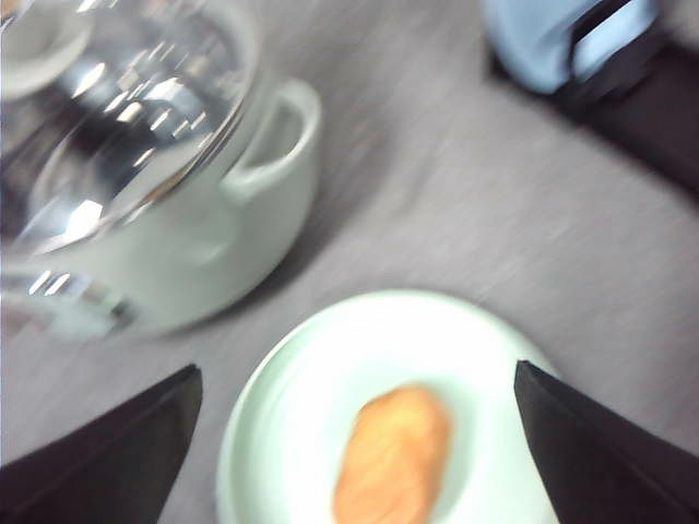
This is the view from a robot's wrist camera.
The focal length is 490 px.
Operator: Work out which of point (152,305) and point (419,62) is closer to the camera. Answer in a sentence.
Robot: Out of point (152,305) and point (419,62), closest to the camera is point (152,305).
Operator: Please tell me the depth of point (330,147) as seen from the camera. [mm] Answer in a sentence.
Robot: Relative to the camera, point (330,147) sits at a depth of 420 millimeters.
Operator: distance camera point (239,145)
[mm] Answer in a sentence.
Robot: In camera coordinates, point (239,145) has a depth of 267 millimeters.
